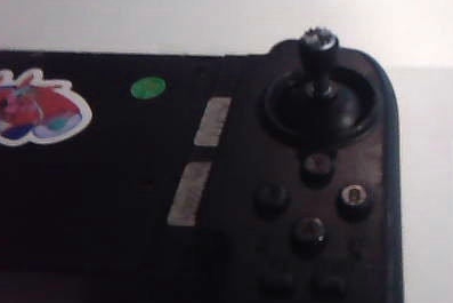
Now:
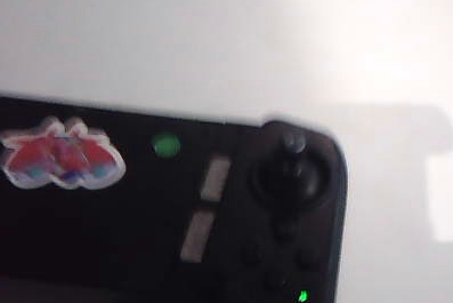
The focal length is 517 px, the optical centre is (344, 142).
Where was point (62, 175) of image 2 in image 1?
[5, 130]
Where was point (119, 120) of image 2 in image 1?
[86, 63]
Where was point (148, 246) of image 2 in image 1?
[123, 212]
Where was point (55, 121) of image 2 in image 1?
[2, 70]
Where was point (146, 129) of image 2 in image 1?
[121, 72]
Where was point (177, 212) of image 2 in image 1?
[163, 165]
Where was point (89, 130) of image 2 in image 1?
[46, 77]
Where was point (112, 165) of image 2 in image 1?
[73, 113]
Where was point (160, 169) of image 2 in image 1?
[138, 114]
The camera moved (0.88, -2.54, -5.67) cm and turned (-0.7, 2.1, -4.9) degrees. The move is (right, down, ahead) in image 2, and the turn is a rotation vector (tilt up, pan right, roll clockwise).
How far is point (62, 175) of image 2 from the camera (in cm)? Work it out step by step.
In image 1: (5, 130)
Lens distortion: small
Corrected for the turn = (5, 130) rotated by (0.7, -2.1, 4.9) degrees = (-20, 93)
Disparity in x = -20 - 62 = -82 px
Pixels from centre = -20 - 344 = -364 px
Depth = (focal length * move right - pixels from centre * move ahead) / disparity = (517 * 0.88 - (-364) * (-5.67)) / (-82) = (454.96 - 2063.88) / (-82) = -1608.92 / (-82) = 19.6 cm
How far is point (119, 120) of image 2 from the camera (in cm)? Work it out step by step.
In image 1: (86, 63)
Lens distortion: small
Corrected for the turn = (86, 63) rotated by (0.7, -2.1, 4.9) degrees = (69, 32)
Disparity in y = 32 - 120 = -88 px
Pixels from centre = 32 - 142 = -110 px
Depth = (focal length * move down - pixels from centre * move ahead) / disparity = (517 * (-2.54) - (-110) * (-5.67)) / (-88) = (-1313.18 - 623.7) / (-88) = -1936.88 / (-88) = 22.0 cm
